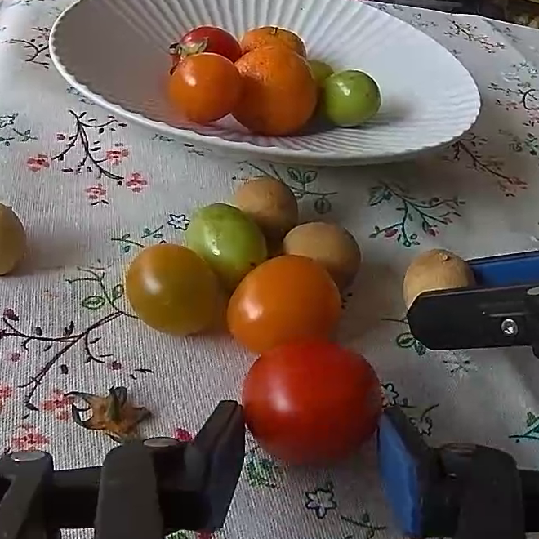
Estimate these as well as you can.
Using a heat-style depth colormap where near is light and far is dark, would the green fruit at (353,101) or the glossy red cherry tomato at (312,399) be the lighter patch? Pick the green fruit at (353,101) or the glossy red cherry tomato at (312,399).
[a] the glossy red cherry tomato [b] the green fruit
a
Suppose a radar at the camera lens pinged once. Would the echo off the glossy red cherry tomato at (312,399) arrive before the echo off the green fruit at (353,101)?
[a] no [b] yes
b
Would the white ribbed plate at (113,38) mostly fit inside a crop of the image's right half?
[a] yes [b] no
b
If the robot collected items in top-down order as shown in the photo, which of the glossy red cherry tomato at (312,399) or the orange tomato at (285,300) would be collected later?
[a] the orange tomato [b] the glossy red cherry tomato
b
